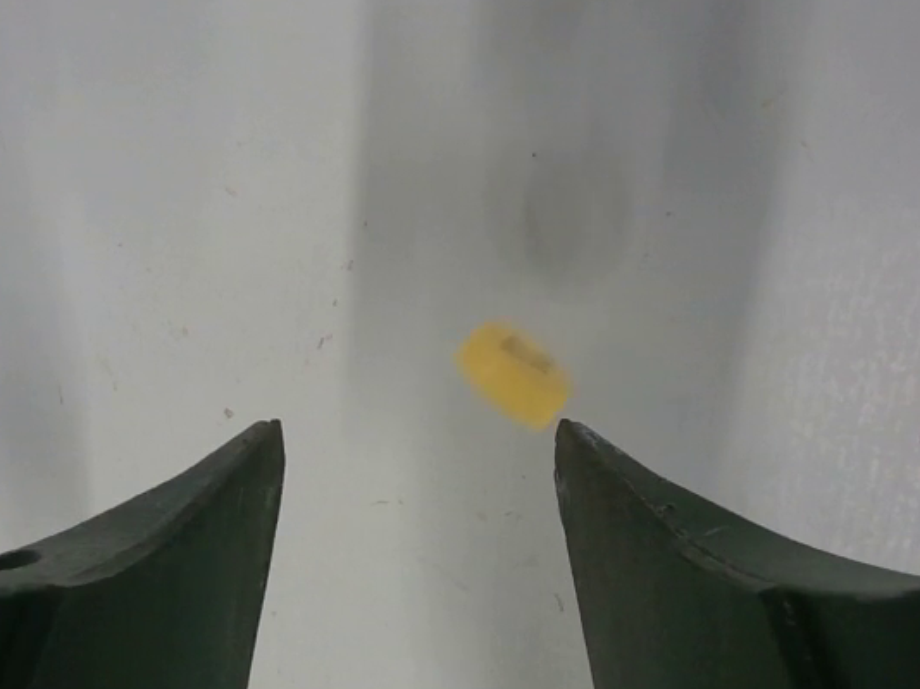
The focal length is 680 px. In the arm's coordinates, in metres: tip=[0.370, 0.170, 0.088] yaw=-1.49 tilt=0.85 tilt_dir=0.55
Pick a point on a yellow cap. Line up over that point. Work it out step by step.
Yellow cap: at (502, 360)
Going straight down, the gripper lands at: (524, 383)
Gap right in the picture ≈ -0.007 m
Gap up in the picture ≈ 0.007 m
Picture right, in the arm's axes = (cos(yaw), sin(yaw)) = (cos(-1.49), sin(-1.49)) = (0.081, -0.997)
Picture up, in the arm's axes = (-sin(yaw), cos(yaw)) = (0.997, 0.081)
Move = gap right · picture right + gap up · picture up = -0.007 · (0.081, -0.997) + 0.007 · (0.997, 0.081) = (0.006, 0.008) m
New position = tip + move = (0.370, 0.170) + (0.006, 0.008) = (0.376, 0.178) m
Length of the move = √(0.006² + 0.008²) = 0.010 m
Lined up before moving (within 0.02 m)? 0.010 < 0.02, so yes
